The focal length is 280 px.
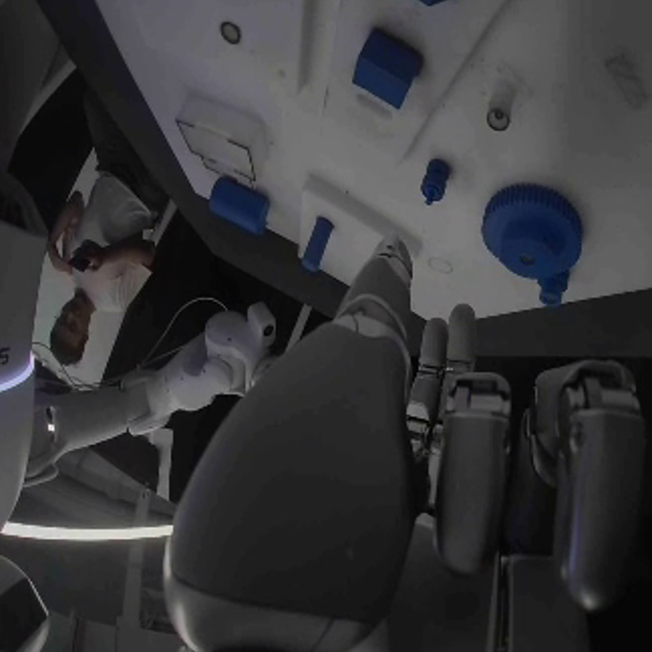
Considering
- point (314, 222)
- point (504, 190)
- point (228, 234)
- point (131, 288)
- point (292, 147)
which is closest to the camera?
point (504, 190)

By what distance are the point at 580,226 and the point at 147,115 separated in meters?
0.39

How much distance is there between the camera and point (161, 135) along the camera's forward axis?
27.2cm

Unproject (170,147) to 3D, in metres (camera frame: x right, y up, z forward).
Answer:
(-0.199, 0.182, 0.297)

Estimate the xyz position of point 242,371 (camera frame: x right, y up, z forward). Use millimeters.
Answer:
(-141, -59, 452)

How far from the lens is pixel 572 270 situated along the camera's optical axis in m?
0.14

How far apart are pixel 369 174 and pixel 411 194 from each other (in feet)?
0.10

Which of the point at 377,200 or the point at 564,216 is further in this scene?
the point at 377,200

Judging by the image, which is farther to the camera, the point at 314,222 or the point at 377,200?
the point at 314,222

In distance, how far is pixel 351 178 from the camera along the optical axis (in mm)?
197

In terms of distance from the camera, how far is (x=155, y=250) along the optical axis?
4.923 ft

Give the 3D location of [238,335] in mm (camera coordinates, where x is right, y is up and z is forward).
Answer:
(-143, -10, 439)

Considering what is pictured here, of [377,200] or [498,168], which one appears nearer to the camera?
[498,168]

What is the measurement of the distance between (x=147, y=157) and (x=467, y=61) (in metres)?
0.43

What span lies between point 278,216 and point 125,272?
4.900 feet

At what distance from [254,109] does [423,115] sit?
0.396ft

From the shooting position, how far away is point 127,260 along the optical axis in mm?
1327

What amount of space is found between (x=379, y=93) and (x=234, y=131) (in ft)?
0.42

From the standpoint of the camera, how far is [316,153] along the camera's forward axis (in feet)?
0.62

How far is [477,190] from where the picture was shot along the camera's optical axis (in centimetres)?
14.1

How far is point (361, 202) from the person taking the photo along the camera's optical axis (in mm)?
216

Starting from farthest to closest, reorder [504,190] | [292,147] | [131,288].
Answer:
[131,288]
[292,147]
[504,190]

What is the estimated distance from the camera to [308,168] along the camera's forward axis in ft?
0.69
